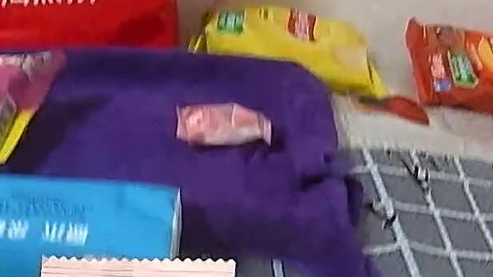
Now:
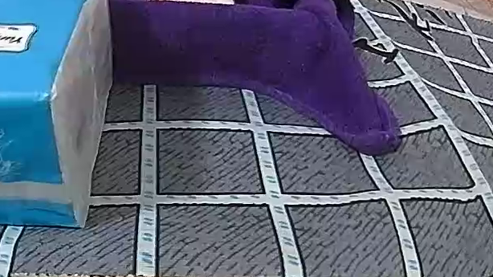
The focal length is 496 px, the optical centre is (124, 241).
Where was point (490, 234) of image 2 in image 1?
out of view
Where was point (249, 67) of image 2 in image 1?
[279, 248]
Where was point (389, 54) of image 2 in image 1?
[388, 219]
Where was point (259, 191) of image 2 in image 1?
out of view
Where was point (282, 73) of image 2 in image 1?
[302, 255]
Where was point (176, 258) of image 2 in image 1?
out of view
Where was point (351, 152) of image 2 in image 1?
out of view
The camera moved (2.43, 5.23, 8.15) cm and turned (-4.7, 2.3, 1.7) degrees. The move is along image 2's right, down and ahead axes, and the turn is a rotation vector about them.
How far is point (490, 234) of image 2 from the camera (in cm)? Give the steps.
Match in image 1: out of view, so can't triangulate
Depth ≈ 14.0 cm
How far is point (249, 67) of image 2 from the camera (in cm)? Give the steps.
Match in image 1: (279, 248)
Lens distortion: too large to triangulate
Depth ≈ 19.2 cm
